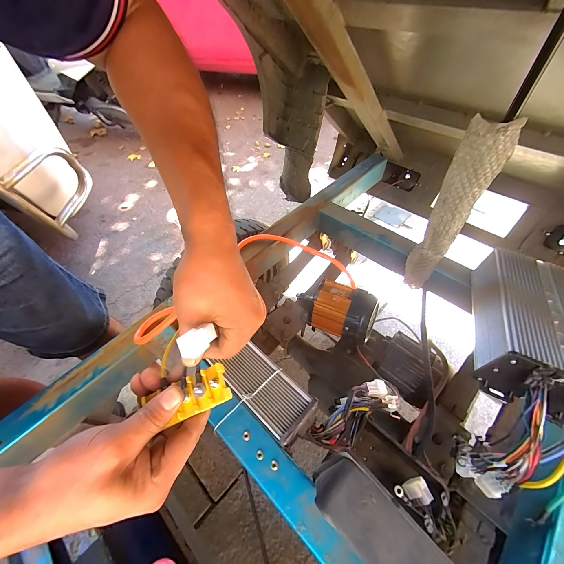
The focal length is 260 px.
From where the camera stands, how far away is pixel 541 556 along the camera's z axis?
280mm

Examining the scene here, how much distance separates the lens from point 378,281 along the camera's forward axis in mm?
1248

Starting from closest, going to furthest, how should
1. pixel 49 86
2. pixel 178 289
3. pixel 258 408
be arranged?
pixel 178 289 → pixel 258 408 → pixel 49 86

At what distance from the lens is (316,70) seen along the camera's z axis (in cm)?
58.2

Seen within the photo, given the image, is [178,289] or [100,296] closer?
[178,289]

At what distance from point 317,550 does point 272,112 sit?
794mm

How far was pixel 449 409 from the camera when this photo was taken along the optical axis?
53.9 cm

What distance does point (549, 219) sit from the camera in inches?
26.60

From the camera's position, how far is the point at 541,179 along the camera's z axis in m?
0.640

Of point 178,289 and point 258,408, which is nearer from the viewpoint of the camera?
point 178,289

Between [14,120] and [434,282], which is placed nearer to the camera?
[434,282]

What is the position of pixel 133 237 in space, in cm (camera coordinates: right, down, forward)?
(-78.1, -23.3, 134.7)

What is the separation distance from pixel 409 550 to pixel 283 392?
20.5 cm

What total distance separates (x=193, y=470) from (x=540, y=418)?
820mm

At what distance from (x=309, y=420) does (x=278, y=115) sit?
0.712 metres

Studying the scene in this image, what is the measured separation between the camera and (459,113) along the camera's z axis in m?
0.539

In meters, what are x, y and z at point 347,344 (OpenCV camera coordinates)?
(0.166, 0.157, 0.645)

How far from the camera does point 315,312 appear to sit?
2.057 feet

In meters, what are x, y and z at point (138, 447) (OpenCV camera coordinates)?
(-0.115, 0.132, 0.205)

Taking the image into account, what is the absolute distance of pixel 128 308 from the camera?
1.096 m

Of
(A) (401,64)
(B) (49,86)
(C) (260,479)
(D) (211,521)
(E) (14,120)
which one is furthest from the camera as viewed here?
(B) (49,86)

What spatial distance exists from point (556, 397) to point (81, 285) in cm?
82.7

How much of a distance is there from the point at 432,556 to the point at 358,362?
0.415 m
